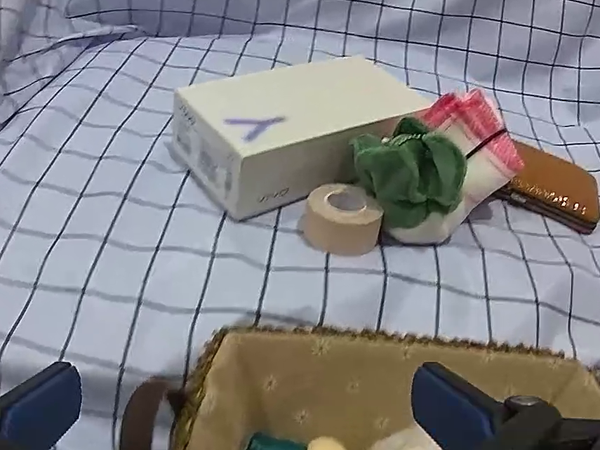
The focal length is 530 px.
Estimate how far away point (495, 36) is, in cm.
50.2
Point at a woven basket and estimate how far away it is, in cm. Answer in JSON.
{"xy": [386, 340], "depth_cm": 27.7}
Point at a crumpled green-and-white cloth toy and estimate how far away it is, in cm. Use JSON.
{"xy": [414, 189], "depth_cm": 30.1}
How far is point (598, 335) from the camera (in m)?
0.296
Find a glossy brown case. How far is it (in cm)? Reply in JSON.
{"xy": [554, 196], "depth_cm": 36.9}
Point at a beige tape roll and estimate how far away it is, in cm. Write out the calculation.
Position in the image: (344, 217)
Opposite edges: (303, 211), (379, 228)
Size in the image = sqrt((379 - 303)^2 + (228 - 211)^2) = 78 px
Actual size ≈ 4.8 cm
Distance from the camera = focal length * actual size / size in the image = 530 * 4.8 / 78 = 32.6 cm
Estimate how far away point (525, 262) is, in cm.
32.4
